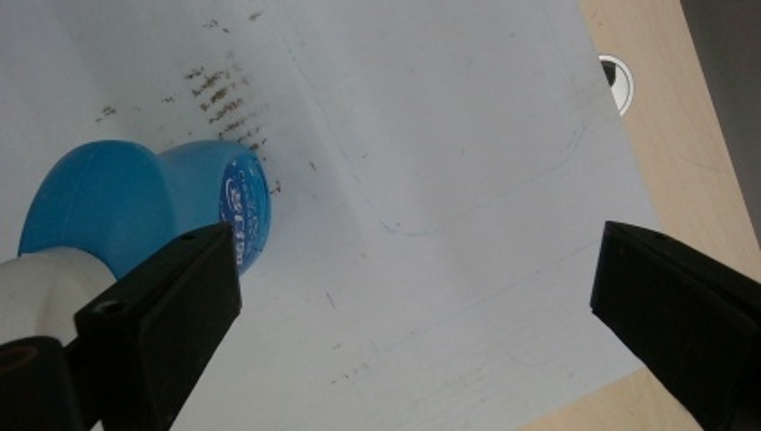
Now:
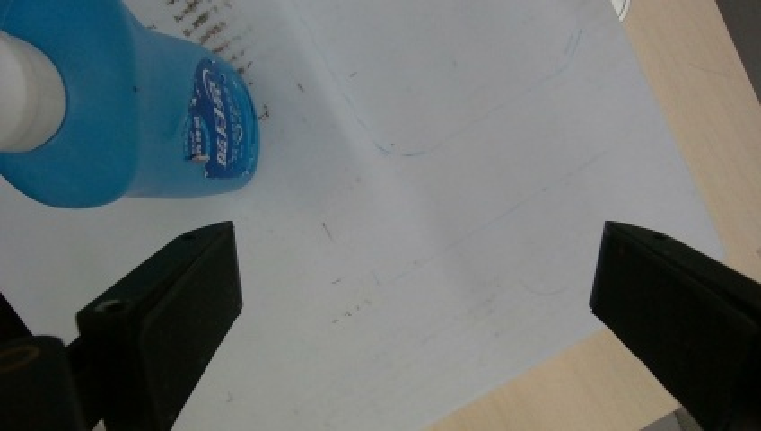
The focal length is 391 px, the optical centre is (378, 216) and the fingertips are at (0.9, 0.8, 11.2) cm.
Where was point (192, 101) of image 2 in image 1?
[218, 213]
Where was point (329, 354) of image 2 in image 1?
[326, 411]
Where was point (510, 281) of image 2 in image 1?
[500, 352]
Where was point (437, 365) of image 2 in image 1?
[426, 424]
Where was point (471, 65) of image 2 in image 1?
[478, 154]
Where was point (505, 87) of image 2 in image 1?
[508, 176]
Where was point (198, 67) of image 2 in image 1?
[223, 179]
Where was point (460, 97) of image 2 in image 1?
[465, 183]
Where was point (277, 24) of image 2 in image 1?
[293, 104]
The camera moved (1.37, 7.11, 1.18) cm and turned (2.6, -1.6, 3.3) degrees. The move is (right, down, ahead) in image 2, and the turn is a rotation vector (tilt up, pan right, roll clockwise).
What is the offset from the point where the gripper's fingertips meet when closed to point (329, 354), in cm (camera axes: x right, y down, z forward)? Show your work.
Match in image 1: (326, 411)
Lens distortion: small
With the camera's turn undone = (326, 411) rotated by (-2.6, 1.6, -3.3) degrees = (348, 435)
Shift in y = 435 - 354 = 81 px
Pixels from centre = 435 - 216 = 219 px
Depth = (focal length * move down - pixels from centre * move ahead) / shift = (391 * 7.11 - 219 * 1.18) / 81 = (2780.01 - 258.42) / 81 = 2521.59 / 81 = 31.1 cm
Right of the camera = (x - centre x) * depth / focal length = (329 - 378) * 31.1 / 391 = -3.9 cm
Down from the camera = (y - centre y) * depth / focal length = (354 - 216) * 31.1 / 391 = 11.0 cm
From the fingertips = (right, down, depth) - fingertips = (-3.9, 11.0, 31.1) - (0.9, 0.8, 11.2) = (-4.8, 10.2, 19.9) cm
Between the fingers? no
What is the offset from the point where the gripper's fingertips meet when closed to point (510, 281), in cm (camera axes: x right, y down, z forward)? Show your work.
Match in image 1: (500, 352)
Lens distortion: small
With the camera's turn undone = (500, 352) rotated by (-2.6, 1.6, -3.3) degrees = (523, 366)
Shift in y = 366 - 281 = 85 px
Pixels from centre = 366 - 216 = 150 px
Depth = (focal length * move down - pixels from centre * move ahead) / shift = (391 * 7.11 - 150 * 1.18) / 85 = (2780.01 - 177) / 85 = 2603.01 / 85 = 30.6 cm
Right of the camera = (x - centre x) * depth / focal length = (510 - 378) * 30.6 / 391 = 10.3 cm
Down from the camera = (y - centre y) * depth / focal length = (281 - 216) * 30.6 / 391 = 5.1 cm
From the fingertips = (right, down, depth) - fingertips = (10.3, 5.1, 30.6) - (0.9, 0.8, 11.2) = (9.4, 4.3, 19.4) cm
Between the fingers? no
